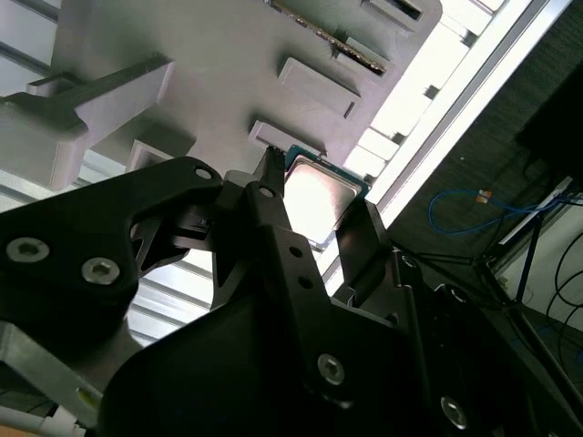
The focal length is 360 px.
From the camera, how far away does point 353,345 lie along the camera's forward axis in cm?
7.9

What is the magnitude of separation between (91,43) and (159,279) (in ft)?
0.70

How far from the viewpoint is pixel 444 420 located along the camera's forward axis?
0.07 metres

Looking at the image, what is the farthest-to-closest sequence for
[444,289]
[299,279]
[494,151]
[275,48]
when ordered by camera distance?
[494,151] > [275,48] > [444,289] > [299,279]

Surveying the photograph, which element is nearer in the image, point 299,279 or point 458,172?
point 299,279

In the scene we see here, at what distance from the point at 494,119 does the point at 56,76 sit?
3.894ft

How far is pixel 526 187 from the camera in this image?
4.003 ft

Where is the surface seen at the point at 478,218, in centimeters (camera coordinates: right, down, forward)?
(67.9, 0.9, 129.4)

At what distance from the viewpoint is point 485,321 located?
0.363ft

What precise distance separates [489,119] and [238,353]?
1256 mm

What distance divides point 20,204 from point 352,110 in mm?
295

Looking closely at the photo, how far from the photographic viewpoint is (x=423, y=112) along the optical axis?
0.875 ft

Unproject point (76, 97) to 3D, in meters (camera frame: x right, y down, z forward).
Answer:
(-0.090, -0.049, 0.149)

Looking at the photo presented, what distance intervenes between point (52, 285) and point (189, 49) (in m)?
0.22

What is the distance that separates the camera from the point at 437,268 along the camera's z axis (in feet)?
4.41

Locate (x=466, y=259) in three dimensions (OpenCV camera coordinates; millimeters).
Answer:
(651, 161, 1326)

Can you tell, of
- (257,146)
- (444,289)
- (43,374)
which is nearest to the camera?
(43,374)

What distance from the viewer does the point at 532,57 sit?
101.0 centimetres

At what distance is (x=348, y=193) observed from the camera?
15.1cm

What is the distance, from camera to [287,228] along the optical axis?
101 mm

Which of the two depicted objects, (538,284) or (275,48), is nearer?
(275,48)

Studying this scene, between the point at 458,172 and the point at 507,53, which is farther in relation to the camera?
the point at 458,172

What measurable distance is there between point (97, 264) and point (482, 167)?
1.32 m
